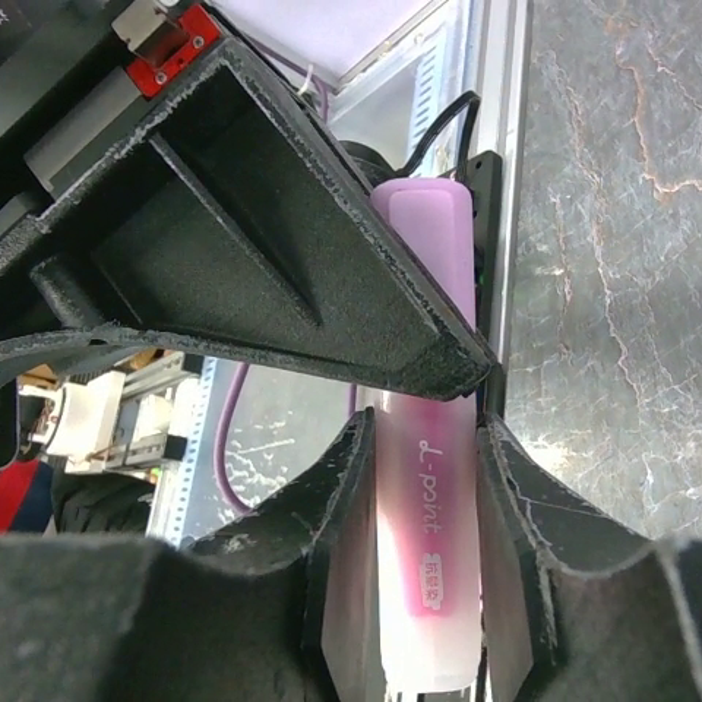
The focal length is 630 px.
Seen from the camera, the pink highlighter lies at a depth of 14 cm.
